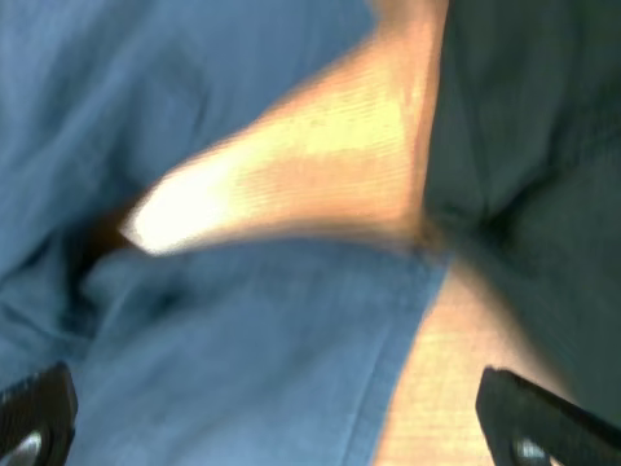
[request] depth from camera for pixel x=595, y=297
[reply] About 166 mm.
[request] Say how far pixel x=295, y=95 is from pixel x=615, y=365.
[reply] About 170 mm.
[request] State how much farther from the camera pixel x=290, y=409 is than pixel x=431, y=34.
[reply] About 29 mm.
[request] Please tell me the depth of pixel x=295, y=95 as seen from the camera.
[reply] About 191 mm.
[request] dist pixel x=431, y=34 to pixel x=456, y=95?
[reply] About 30 mm.
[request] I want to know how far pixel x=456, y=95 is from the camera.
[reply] About 172 mm.
